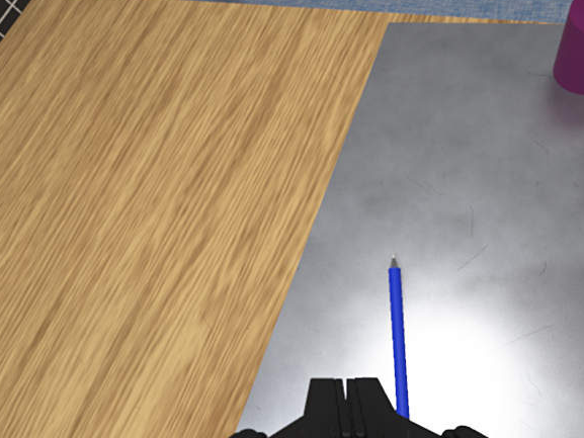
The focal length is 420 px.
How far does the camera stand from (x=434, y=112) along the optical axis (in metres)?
0.315

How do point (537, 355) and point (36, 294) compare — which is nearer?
point (537, 355)

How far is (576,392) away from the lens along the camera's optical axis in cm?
21.8

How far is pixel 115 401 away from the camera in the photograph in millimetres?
317

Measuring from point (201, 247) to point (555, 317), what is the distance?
25.3 cm

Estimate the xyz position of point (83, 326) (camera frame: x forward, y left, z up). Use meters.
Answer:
(0.356, 0.176, -0.091)

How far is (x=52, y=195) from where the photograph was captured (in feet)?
1.430

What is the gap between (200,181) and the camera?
373 mm

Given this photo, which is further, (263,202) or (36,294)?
(36,294)

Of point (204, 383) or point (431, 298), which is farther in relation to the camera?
point (204, 383)

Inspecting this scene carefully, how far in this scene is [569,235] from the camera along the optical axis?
0.819 ft

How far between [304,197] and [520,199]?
0.152m

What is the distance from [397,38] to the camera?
356 mm

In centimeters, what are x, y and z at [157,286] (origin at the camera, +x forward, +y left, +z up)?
(34.5, 11.0, -5.6)

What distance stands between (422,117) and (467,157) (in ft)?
0.158

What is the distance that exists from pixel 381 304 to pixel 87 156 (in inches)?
13.44

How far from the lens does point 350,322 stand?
27.6cm
